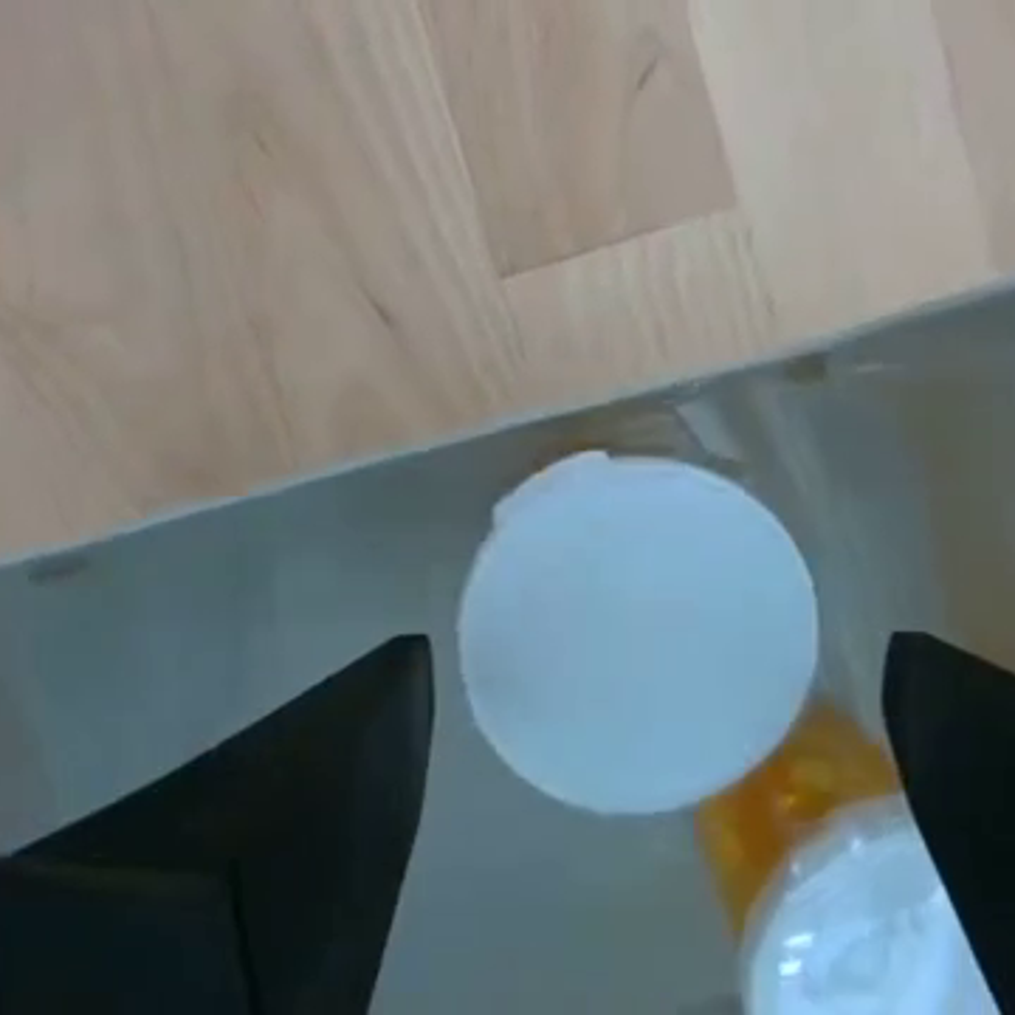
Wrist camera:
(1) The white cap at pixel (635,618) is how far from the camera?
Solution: 11.1 cm
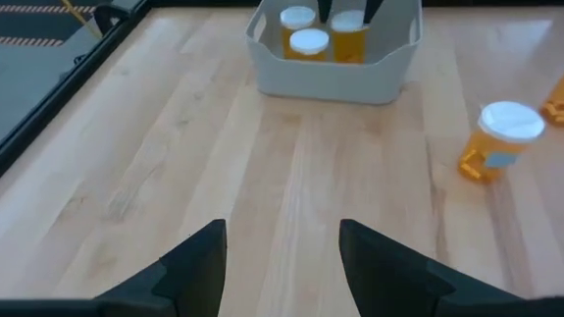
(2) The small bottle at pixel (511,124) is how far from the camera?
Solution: 26.1 cm
